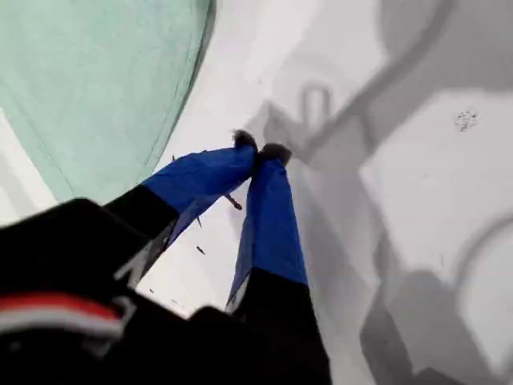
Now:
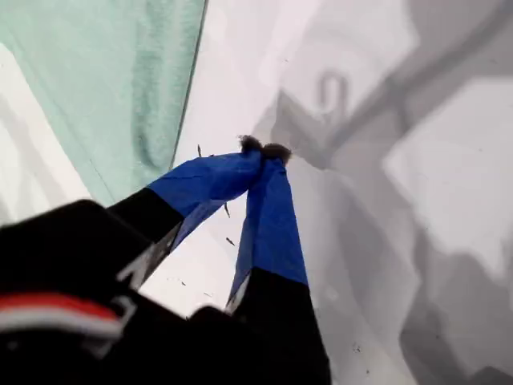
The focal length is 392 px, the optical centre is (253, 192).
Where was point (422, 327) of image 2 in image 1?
[377, 329]
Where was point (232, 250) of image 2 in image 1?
[203, 258]
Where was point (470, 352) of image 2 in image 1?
[418, 351]
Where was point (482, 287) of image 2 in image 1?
[430, 294]
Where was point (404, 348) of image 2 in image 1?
[361, 348]
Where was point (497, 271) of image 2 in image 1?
[443, 280]
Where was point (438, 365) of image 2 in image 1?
[391, 363]
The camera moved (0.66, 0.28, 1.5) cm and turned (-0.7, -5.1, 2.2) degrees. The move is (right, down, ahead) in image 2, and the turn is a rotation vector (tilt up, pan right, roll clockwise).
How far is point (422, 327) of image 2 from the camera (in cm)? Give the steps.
In image 1: (377, 329)
Lens distortion: small
With the camera's turn undone = (377, 329) rotated by (0.7, 5.1, -2.2) degrees = (421, 322)
Shift in y = 322 - 327 = -5 px, too small to triangulate
Estimated depth ~ 18.1 cm
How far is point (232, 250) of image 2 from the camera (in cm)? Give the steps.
In image 1: (203, 258)
Lens distortion: small
With the camera's turn undone = (203, 258) rotated by (0.7, 5.1, -2.2) degrees = (241, 254)
Shift in x = 241 - 232 = 9 px, too small to triangulate
Estimated depth ~ 25.2 cm
